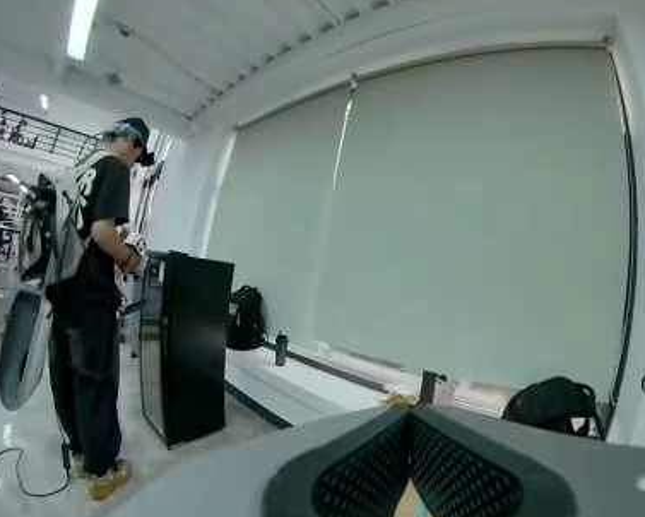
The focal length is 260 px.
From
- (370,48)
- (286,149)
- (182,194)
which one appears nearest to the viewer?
(370,48)

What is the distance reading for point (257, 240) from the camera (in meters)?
2.247

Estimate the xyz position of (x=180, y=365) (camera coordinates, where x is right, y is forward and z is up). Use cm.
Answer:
(-76.4, 129.0, -52.8)

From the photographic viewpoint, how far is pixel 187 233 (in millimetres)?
2895

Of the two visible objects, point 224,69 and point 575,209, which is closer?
point 575,209

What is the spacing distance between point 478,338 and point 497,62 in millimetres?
1569

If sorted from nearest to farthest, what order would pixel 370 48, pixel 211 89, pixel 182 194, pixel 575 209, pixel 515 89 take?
pixel 575 209 → pixel 515 89 → pixel 370 48 → pixel 211 89 → pixel 182 194

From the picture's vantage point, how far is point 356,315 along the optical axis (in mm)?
1457

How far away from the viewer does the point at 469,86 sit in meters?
1.179

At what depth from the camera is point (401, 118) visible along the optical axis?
1.456 meters

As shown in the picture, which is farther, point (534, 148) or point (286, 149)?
point (286, 149)

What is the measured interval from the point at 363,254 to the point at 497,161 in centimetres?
87.7

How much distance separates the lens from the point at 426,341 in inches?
45.30

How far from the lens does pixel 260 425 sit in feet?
5.190

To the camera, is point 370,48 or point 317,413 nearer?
point 317,413

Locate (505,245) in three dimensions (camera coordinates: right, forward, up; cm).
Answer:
(80.6, 96.1, 7.4)

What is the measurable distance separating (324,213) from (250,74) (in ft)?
6.011

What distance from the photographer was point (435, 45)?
4.194ft

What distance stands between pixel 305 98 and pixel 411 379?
2348 millimetres

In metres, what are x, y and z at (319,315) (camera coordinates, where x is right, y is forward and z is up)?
(-0.030, 1.663, -0.365)

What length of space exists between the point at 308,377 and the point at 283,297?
618mm

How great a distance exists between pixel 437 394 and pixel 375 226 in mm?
947

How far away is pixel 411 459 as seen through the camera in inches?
3.41
